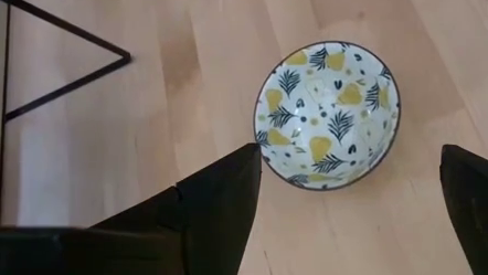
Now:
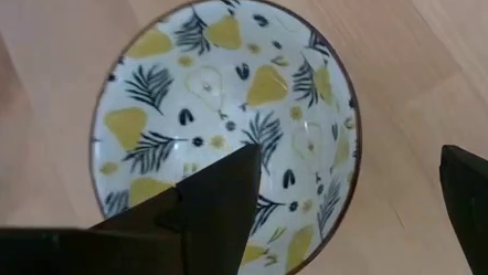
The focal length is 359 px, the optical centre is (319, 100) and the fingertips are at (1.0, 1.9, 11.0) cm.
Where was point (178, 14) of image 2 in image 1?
[315, 46]
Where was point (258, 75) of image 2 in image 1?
[346, 88]
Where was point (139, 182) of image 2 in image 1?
[272, 131]
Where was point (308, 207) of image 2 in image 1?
[361, 163]
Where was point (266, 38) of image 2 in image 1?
[357, 67]
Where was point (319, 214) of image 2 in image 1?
[368, 163]
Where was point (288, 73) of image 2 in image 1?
[364, 89]
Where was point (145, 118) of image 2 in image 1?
[281, 98]
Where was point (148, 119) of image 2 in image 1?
[282, 99]
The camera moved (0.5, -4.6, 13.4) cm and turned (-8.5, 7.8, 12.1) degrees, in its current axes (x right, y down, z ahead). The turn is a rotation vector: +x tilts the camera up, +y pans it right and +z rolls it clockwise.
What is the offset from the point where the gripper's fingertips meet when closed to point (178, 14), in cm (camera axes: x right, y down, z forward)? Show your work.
In image 1: (315, 46)
Lens distortion: small
Without the rotation = (315, 46) rotated by (8.5, -7.8, -12.1) degrees = (247, -3)
Parallax in x = 247 - 178 = 69 px
Pixels from centre = 247 - 319 = -72 px
Depth = (focal length * move right - pixels from centre * move ahead) / parallax = (359 * 0.5 - (-72) * 13.4) / 69 = (179.5 - (-964.8)) / 69 = 1144.3 / 69 = 16.6 cm
Right of the camera = (x - centre x) * depth / focal length = (178 - 319) * 16.6 / 359 = -6.5 cm
Down from the camera = (y - centre y) * depth / focal length = (14 - 100) * 16.6 / 359 = -4.0 cm
From the fingertips = (right, down, depth) - fingertips = (-6.5, -4.0, 16.6) - (1.0, 1.9, 11.0) = (-7.5, -5.9, 5.6) cm
Between the fingers? no
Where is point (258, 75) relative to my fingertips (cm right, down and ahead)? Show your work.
In image 1: (346, 88)
Lens distortion: small
Without the rotation = (346, 88) rotated by (8.5, -7.8, -12.1) degrees = (289, 34)
Parallax in y = 34 - 75 = -41 px
Pixels from centre = 34 - 100 = -66 px
Depth = (focal length * move down - pixels from centre * move ahead) / parallax = (359 * (-4.6) - (-66) * 13.4) / (-41) = (-1651.4 - (-884.4)) / (-41) = -767 / (-41) = 18.7 cm
Right of the camera = (x - centre x) * depth / focal length = (258 - 319) * 18.7 / 359 = -3.2 cm
Down from the camera = (y - centre y) * depth / focal length = (75 - 100) * 18.7 / 359 = -1.3 cm
From the fingertips = (right, down, depth) - fingertips = (-3.2, -1.3, 18.7) - (1.0, 1.9, 11.0) = (-4.2, -3.2, 7.7) cm
Between the fingers? no
